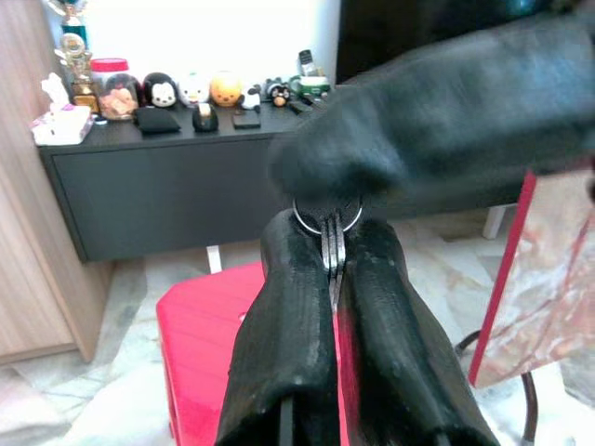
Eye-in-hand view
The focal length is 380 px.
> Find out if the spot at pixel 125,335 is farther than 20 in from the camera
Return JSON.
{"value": true}
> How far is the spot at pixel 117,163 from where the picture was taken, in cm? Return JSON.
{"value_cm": 94.6}
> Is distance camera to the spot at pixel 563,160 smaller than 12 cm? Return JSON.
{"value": true}
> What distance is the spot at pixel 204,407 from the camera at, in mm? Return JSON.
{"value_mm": 477}
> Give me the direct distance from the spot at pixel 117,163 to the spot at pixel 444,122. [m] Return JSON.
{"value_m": 1.007}
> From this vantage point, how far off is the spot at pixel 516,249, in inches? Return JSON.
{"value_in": 23.4}
